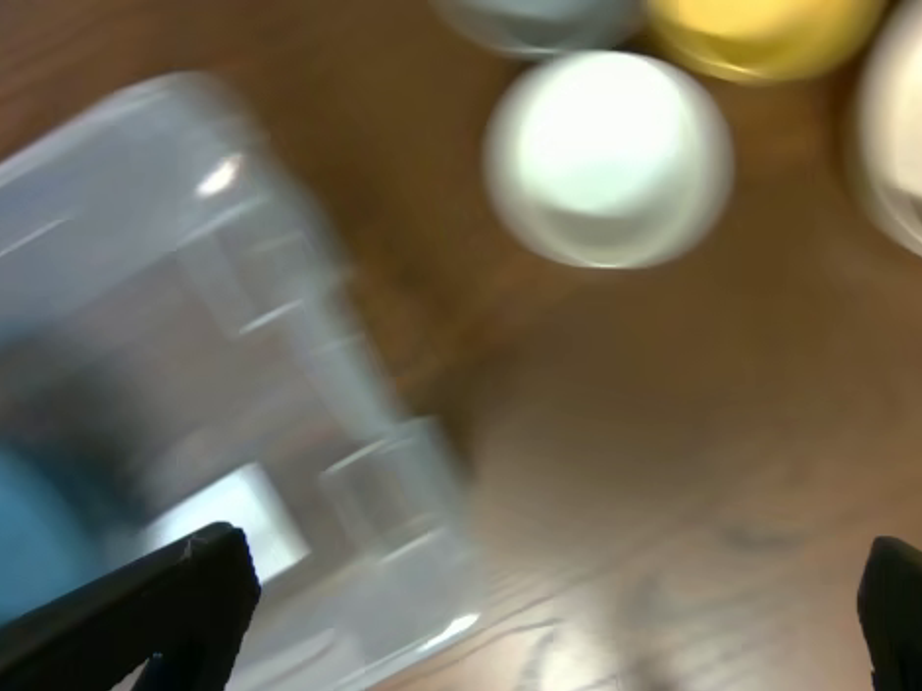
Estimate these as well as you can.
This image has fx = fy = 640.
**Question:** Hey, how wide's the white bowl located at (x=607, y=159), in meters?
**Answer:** About 0.152 meters

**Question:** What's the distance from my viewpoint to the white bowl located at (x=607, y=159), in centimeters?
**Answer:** About 39.2 centimeters

